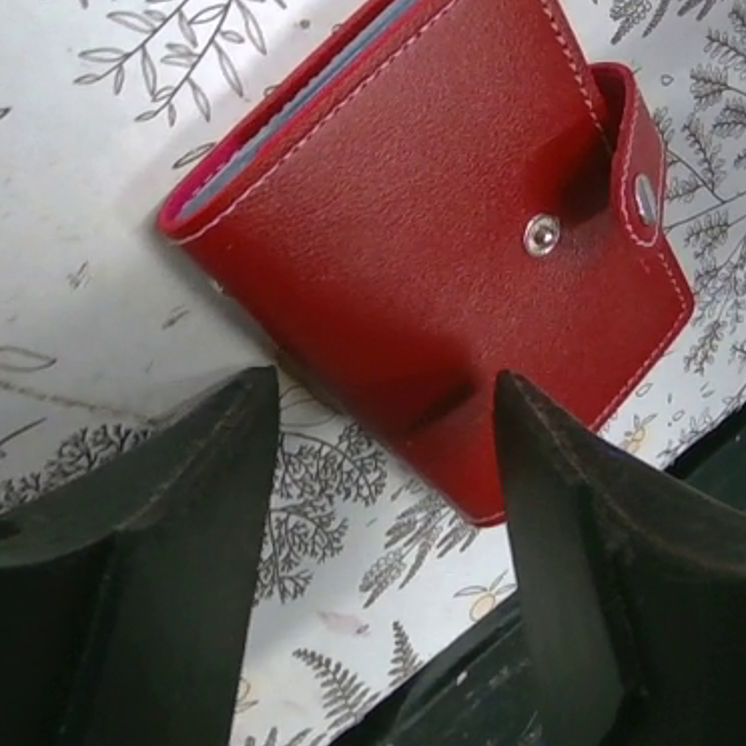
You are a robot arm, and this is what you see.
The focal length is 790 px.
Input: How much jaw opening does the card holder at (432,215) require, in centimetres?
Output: 8.5
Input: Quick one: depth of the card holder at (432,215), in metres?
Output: 0.138
